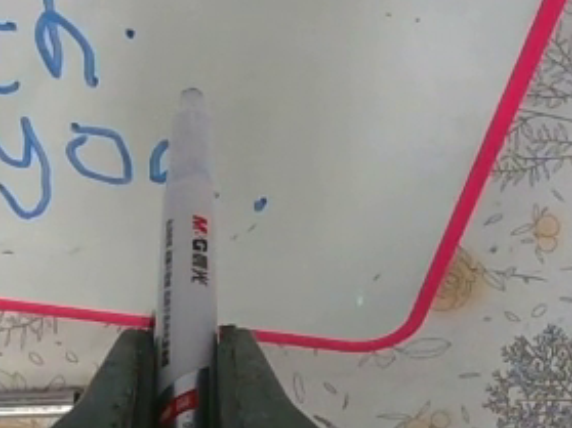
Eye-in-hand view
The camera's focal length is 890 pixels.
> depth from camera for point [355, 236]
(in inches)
12.6 in.
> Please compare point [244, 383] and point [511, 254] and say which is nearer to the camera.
Point [244, 383].
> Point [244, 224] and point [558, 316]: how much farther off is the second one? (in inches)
3.4 in.
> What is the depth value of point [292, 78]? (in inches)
10.7 in.
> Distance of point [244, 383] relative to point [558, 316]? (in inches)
12.4 in.
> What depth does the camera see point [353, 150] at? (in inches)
11.5 in.
